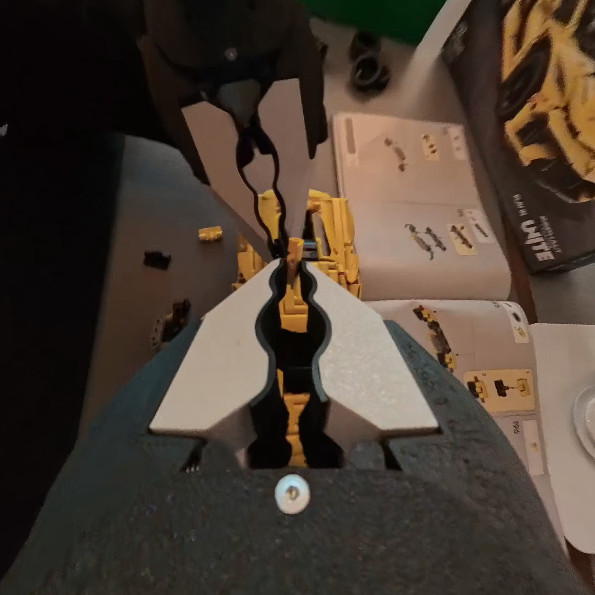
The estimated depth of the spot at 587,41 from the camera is 283 millimetres.
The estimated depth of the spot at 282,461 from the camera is 243 millimetres.
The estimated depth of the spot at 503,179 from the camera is 382 millimetres.
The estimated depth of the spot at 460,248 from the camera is 345 millimetres.
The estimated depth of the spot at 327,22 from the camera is 438 millimetres.
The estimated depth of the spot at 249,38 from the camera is 143 millimetres.
